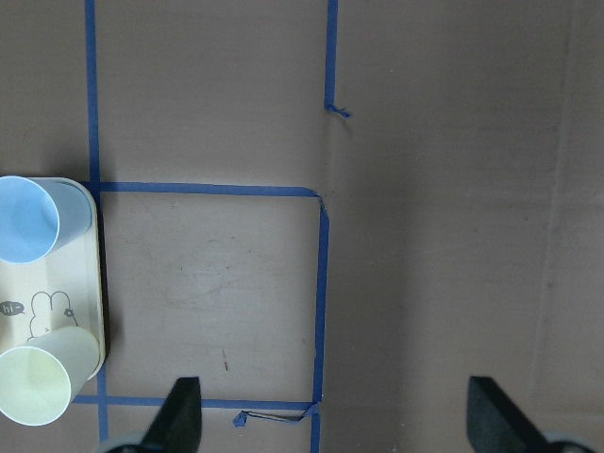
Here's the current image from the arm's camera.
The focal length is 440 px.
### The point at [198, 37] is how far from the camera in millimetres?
435 mm.

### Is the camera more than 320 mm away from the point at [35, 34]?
Yes.

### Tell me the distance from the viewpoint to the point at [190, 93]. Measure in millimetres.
443 mm.

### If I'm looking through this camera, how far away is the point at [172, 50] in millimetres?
436 mm.

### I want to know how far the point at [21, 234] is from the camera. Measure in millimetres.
423 mm.

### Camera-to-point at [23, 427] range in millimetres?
498 mm.

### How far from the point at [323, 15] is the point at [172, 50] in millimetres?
154 mm.

